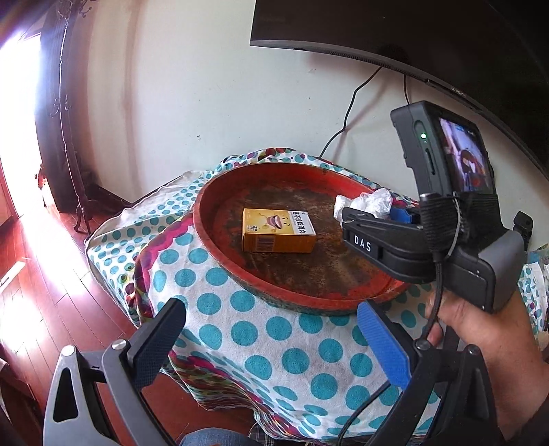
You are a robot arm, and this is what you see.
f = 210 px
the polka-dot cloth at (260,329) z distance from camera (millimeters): 181
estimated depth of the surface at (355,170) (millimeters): 522
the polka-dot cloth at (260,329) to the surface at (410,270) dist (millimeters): 138
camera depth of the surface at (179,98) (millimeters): 609
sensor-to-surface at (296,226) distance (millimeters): 255
